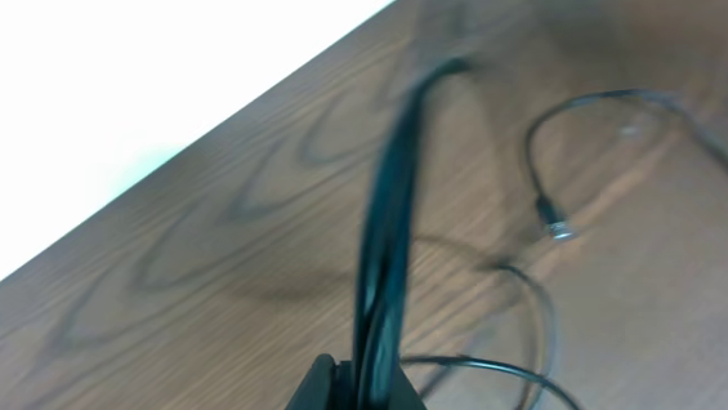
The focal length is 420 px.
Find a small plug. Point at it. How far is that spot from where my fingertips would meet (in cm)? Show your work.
Where the fingertips would meet: at (351, 378), depth ≈ 9.5 cm
Small plug: at (552, 215), depth ≈ 39.5 cm
Forward = object depth − fingertip depth = 39.5 − 9.5 = 30.0 cm
Right of the fingertips ≈ 18.7 cm
Down from the fingertips ≈ -4.7 cm
Total distance = √(forward² + right² + down²) = √(30.0² + 18.7² + (-4.7)²) = 35.7 cm
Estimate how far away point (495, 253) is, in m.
0.386
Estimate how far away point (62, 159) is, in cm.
37.0
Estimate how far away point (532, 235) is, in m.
0.390
